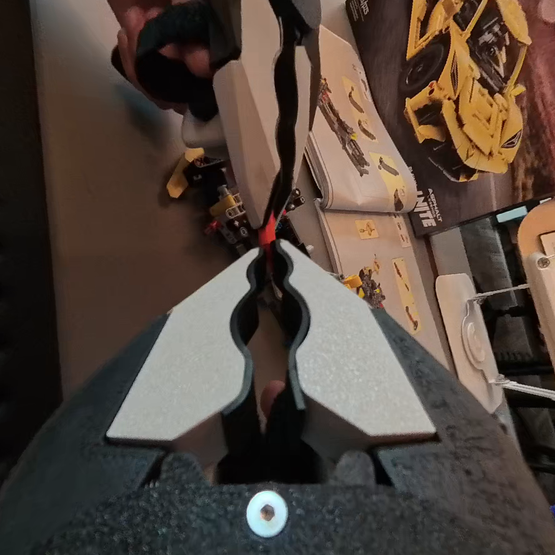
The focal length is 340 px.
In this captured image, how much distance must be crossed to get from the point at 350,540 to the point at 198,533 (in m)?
0.02

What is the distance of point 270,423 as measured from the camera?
219 mm

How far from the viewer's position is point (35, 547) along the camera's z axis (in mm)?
48

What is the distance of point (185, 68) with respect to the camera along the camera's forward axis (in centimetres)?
16.4

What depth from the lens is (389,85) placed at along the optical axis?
0.50 metres

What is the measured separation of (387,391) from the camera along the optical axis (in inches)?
2.85

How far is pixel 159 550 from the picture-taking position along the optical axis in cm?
4.5

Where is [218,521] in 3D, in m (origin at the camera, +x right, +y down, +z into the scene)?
(-0.009, 0.035, 0.048)

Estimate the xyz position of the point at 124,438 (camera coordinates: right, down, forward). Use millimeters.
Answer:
(-29, 31, 63)

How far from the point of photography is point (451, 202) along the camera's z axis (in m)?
0.47

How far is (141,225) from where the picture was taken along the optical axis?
219mm

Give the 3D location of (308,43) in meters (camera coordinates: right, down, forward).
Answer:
(0.017, -0.128, 0.186)

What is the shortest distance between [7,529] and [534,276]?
50.8cm

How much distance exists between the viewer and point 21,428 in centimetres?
14.0

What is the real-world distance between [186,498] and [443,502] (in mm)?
41
